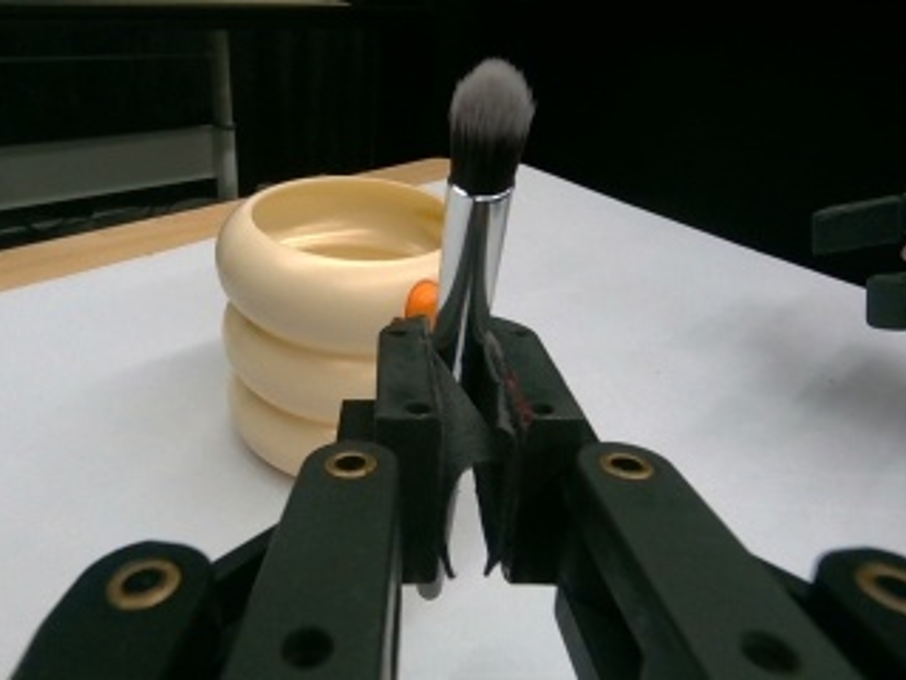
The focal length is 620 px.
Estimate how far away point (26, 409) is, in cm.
27.0
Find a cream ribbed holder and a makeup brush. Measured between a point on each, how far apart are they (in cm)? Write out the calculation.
Cream ribbed holder: at (329, 239), depth ≈ 27.1 cm
Makeup brush: at (494, 106), depth ≈ 7.7 cm
Offset in the image plane ≈ 4.3 cm
Depth offset = 27.1 - 7.7 = 19.4 cm
Total distance = √(offset in the image plane² + depth offset²) = √(4.3² + 19.4²) = 19.9 cm
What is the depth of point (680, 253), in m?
0.48
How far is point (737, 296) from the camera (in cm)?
42.2
